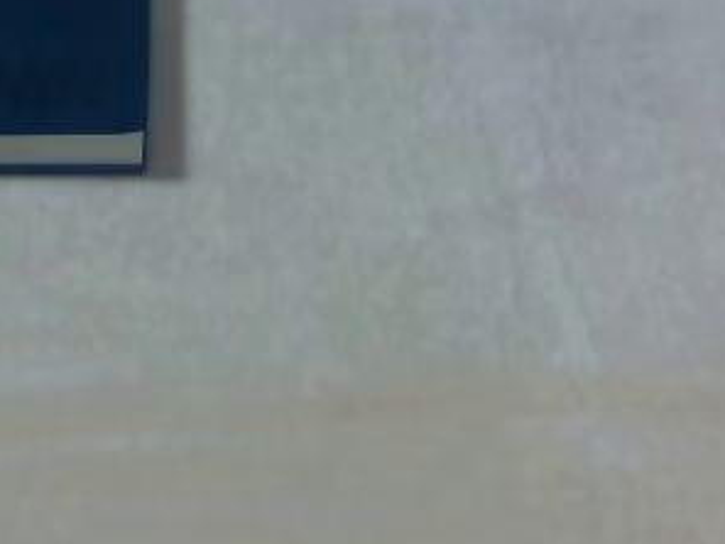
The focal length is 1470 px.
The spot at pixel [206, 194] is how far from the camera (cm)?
48.9 centimeters
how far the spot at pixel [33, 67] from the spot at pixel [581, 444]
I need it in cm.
21.8 centimeters
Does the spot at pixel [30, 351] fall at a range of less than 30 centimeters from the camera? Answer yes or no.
no
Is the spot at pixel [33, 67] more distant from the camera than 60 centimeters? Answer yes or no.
no
